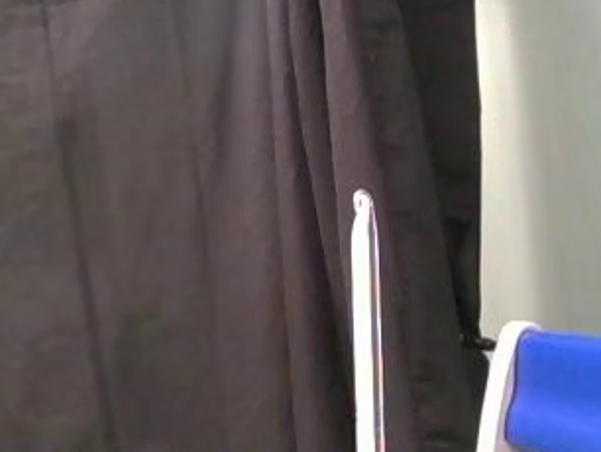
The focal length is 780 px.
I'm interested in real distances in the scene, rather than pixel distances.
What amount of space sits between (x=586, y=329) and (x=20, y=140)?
0.876 m

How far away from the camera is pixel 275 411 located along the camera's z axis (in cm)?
109.2

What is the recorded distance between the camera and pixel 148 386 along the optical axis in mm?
1146

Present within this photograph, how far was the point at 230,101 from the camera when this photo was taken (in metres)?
1.169

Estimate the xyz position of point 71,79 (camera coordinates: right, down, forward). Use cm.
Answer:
(-34.3, -21.9, 117.0)

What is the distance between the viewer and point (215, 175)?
1.161m

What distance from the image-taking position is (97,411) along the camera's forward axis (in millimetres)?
1145

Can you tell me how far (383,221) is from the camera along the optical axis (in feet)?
2.889

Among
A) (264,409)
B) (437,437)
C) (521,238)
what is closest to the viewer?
(437,437)

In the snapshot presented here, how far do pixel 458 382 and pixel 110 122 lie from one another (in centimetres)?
63.9

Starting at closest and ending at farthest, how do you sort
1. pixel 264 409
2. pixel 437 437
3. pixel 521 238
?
1. pixel 437 437
2. pixel 264 409
3. pixel 521 238

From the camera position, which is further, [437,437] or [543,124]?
[543,124]

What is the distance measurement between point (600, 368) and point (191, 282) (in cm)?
81.6

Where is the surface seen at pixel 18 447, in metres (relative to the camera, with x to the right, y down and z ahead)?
(-0.416, 0.327, 1.144)

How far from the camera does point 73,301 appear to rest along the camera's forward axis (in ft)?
3.785

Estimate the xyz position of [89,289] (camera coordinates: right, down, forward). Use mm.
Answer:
(-313, 95, 1154)

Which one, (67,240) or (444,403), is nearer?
(444,403)

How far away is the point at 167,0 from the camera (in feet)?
3.857

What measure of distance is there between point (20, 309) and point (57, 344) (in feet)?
0.251

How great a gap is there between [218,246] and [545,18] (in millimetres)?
581

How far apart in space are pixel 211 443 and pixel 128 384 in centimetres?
15.0

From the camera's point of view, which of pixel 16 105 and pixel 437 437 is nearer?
pixel 437 437

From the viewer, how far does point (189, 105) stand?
1.170 metres
